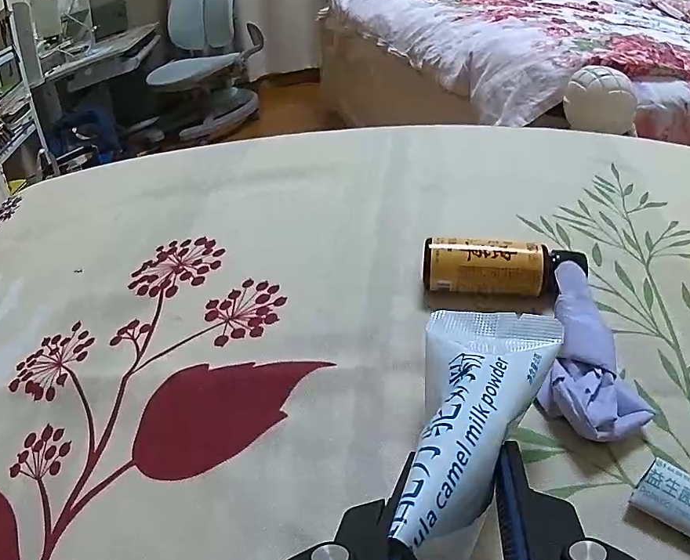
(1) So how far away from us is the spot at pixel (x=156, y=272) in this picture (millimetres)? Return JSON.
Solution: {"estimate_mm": 255}
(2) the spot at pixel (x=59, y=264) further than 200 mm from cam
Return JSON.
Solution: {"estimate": true}
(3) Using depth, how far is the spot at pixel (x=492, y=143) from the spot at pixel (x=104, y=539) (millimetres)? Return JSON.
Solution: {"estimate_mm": 331}
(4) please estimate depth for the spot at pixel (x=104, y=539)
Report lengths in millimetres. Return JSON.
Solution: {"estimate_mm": 139}
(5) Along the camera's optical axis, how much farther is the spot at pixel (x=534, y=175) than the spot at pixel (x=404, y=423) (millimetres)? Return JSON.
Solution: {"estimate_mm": 129}
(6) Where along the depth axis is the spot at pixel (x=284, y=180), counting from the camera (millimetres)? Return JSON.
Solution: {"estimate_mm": 319}
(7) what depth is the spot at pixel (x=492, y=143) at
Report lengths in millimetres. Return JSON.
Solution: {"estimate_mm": 330}
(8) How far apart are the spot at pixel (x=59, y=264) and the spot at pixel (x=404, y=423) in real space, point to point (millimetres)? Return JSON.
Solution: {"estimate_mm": 260}
